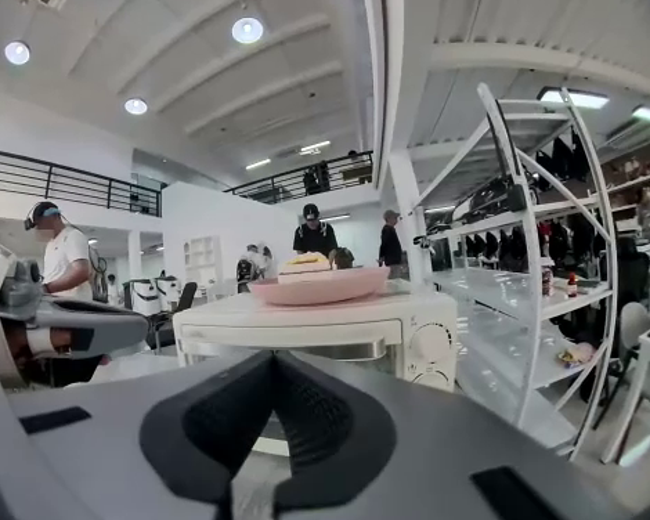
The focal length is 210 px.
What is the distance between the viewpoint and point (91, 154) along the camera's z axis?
2.562 m

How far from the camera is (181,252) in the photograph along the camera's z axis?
420.4 centimetres

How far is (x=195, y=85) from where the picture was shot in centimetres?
358.1

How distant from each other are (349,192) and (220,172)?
17.228 ft

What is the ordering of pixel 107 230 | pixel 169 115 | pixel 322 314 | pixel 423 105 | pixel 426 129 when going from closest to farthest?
pixel 322 314, pixel 423 105, pixel 426 129, pixel 107 230, pixel 169 115

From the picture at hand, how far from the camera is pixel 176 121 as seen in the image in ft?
14.777

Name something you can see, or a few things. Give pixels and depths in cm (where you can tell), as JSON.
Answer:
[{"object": "white toaster oven", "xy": [321, 328], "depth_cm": 26.0}, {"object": "pink plate", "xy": [321, 284], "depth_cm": 26.2}, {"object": "white shelf rack", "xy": [535, 257]}]

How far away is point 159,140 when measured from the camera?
4.320 m

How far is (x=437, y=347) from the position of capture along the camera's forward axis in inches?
9.47

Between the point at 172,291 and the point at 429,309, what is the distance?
5.131 meters

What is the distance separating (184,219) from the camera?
423.7 cm

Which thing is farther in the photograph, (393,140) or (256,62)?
(256,62)

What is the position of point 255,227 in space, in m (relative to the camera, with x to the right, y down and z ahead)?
(-1.404, -0.662, 4.025)

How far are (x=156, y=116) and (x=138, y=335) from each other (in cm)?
744.5

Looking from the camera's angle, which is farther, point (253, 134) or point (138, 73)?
point (253, 134)

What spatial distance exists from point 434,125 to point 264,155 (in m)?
6.820

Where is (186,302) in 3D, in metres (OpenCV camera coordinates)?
(-1.448, 0.475, 1.877)

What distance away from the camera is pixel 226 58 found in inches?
126.25
